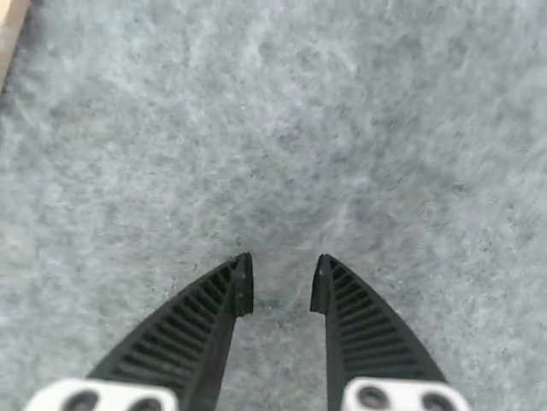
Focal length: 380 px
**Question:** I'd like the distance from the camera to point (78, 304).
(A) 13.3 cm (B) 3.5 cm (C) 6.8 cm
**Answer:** A

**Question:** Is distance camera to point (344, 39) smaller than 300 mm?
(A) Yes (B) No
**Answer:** A

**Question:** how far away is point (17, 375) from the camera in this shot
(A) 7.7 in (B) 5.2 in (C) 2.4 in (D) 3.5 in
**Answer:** B

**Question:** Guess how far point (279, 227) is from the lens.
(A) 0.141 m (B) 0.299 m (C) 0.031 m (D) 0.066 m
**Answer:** A

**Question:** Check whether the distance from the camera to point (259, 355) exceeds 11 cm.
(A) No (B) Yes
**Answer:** B

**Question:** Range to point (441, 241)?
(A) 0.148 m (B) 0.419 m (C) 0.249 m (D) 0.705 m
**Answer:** A

